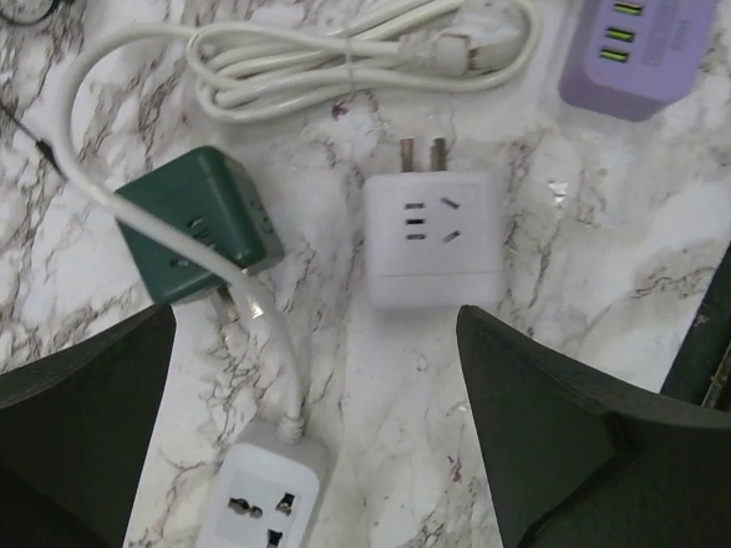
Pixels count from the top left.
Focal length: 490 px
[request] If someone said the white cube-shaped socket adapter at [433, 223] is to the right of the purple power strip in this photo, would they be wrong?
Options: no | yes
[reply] yes
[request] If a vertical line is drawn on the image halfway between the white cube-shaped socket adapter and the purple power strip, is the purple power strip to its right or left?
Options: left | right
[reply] right
